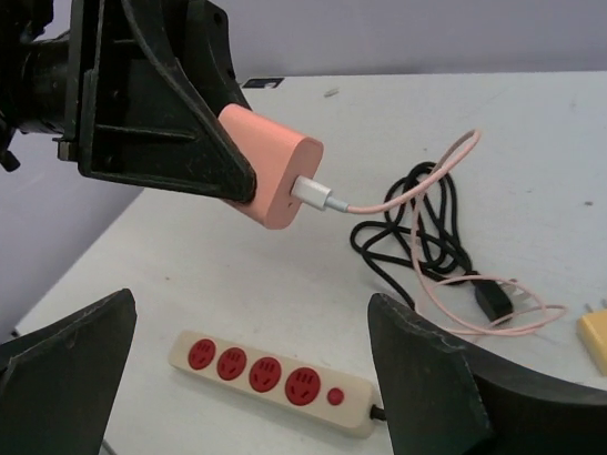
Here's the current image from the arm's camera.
**Question:** Would the power strip need a longer hook than the pink charger plug to pull it in to the camera?
**Answer:** Yes.

**Question:** Would a sideways shift to the camera's right take the gripper toward or away from the power strip?
**Answer:** Toward.

**Question:** To extend this photo's scene beyond the power strip, continuing away from the gripper, should I add canvas on the right or left edge?
**Answer:** Right.

**Question:** With view-space z negative in front of the camera, would the pink charger plug or the power strip have a z of greater magnitude? Answer the power strip or the pink charger plug.
**Answer:** The power strip.

